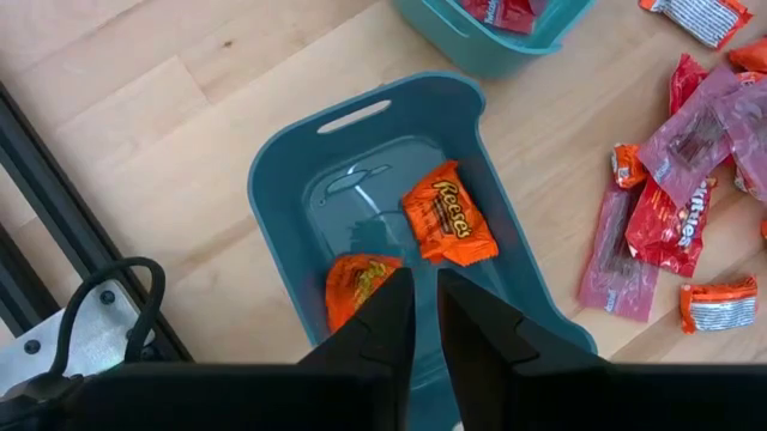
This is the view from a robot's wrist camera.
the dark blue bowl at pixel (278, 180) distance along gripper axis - 14 centimetres
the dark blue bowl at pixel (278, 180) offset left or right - left 8 centimetres
